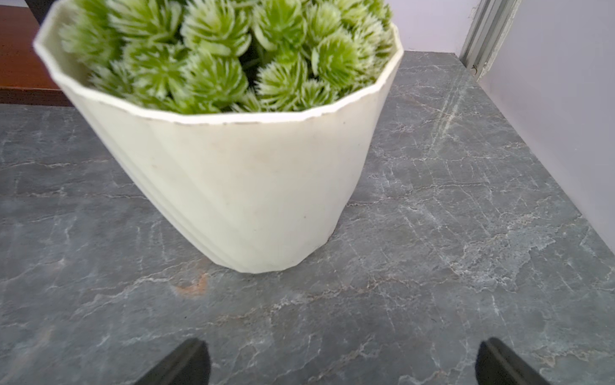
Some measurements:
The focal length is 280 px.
Is the point at (301, 92) at a shallower depth than the point at (144, 253)?
Answer: Yes
The point at (199, 170) and the point at (216, 370): which one is nearer to the camera?
Answer: point at (199, 170)
Which is farther out, the point at (501, 338) or the point at (186, 107)?
Answer: point at (501, 338)
what is distance of the point at (243, 71) to the camera
Report lengths in inches. Just the number.
Answer: 4
Distance between the point at (301, 92) and the point at (216, 370) please
Report lengths in inches. Just the number.
Answer: 5
